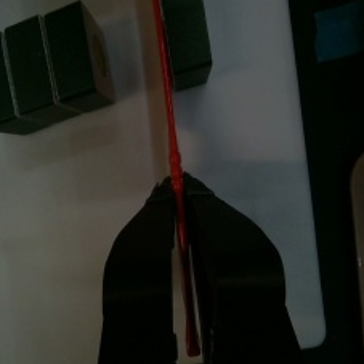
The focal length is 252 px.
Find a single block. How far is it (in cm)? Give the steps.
Position in the image: (183, 29)
Edges: (165, 33), (206, 27)
Span in the image = √((206 - 165)² + (33 - 27)²) = 41 px
Actual span ≈ 2.1 cm
Distance = focal length × actual span / span in the image = 252 × 2.1 / 41 = 12.9 cm
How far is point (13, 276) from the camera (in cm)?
17.8
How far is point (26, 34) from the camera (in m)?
0.132
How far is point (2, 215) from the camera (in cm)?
17.8
